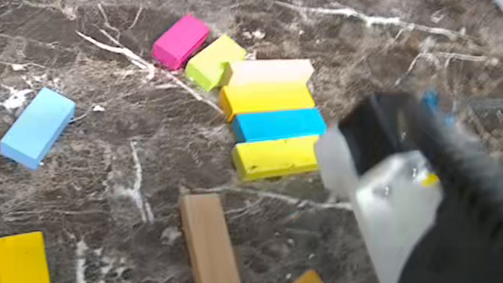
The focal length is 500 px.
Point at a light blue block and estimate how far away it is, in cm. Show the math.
Pixel: (31, 136)
Endpoints: (14, 160), (60, 94)
Size in the image = √((60 - 14)² + (160 - 94)²) = 80 px
True size ≈ 6.2 cm
Depth = focal length × true size / size in the image = 500 × 6.2 / 80 = 38.8 cm
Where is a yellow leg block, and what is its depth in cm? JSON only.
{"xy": [264, 158], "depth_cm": 43.2}
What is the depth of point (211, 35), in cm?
52.1
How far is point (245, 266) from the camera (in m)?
0.39
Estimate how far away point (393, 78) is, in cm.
57.9
